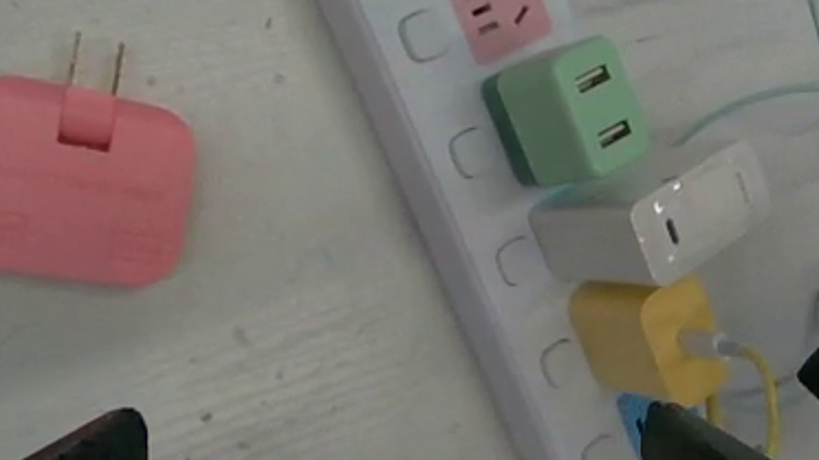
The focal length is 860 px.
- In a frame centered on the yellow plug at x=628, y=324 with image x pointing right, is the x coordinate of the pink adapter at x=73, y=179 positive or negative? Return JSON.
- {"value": "negative"}
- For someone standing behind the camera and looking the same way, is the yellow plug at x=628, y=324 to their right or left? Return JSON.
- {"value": "right"}
